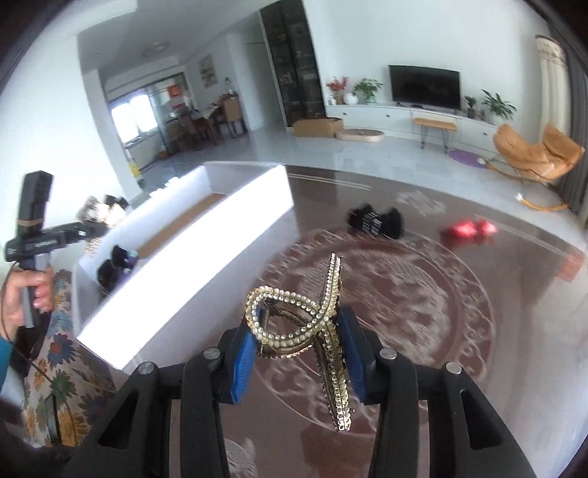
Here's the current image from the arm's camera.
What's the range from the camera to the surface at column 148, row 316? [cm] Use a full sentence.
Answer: Measured from the camera, the surface at column 148, row 316 is 28.5 cm away.
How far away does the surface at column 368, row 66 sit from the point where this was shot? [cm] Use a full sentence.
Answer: Looking through the camera, the surface at column 368, row 66 is about 201.1 cm away.
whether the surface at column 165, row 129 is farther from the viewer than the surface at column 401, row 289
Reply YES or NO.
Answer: YES
